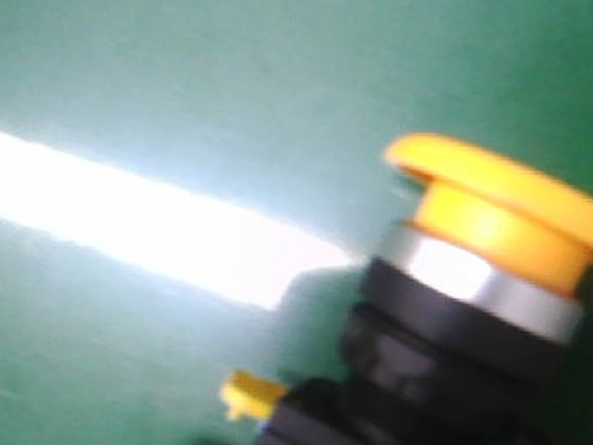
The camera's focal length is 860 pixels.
What's the depth of the spot at pixel <269, 328> in this frame? [centimetres] No need to be exact. Answer in a sentence. -> The depth of the spot at pixel <269, 328> is 14 cm.
Q: distance between the spot at pixel <550, 191> and the spot at pixel <269, 328>? [centimetres] No need to be exact. Answer in a sentence. -> Going straight from the spot at pixel <550, 191> to the spot at pixel <269, 328> covers 6 cm.
Judging from the image, how far is the spot at pixel <339, 271> from the spot at pixel <211, 321>? [centimetres] No need to be exact. Answer in a sentence. -> The direct distance between the spot at pixel <339, 271> and the spot at pixel <211, 321> works out to 2 cm.
Report the depth value at the spot at pixel <550, 191>. [centimetres] No need to be exact. Answer in a sentence. -> As far as I can tell, the spot at pixel <550, 191> is 10 cm from the camera.
How far back from the lens is the spot at pixel <339, 271>? [centimetres] No need to be exact. Answer in a sentence. -> Measured from the camera, the spot at pixel <339, 271> is 14 cm away.
Quick one: depth of the spot at pixel <586, 215>? [centimetres] No need to be exact. Answer in a sentence. -> The distance from the camera to the spot at pixel <586, 215> is 10 cm.
